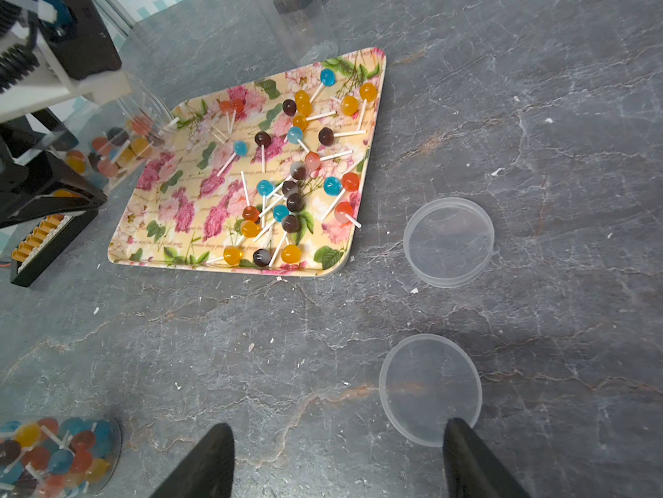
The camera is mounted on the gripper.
Question: sideways move needed to align with the floral tray at (168, 231) in mm?
Answer: Left by 184mm.

Question: How far should I advance the hand so its fingertips are level with the floral tray at (168, 231) in mm?
Answer: Approx. 256mm.

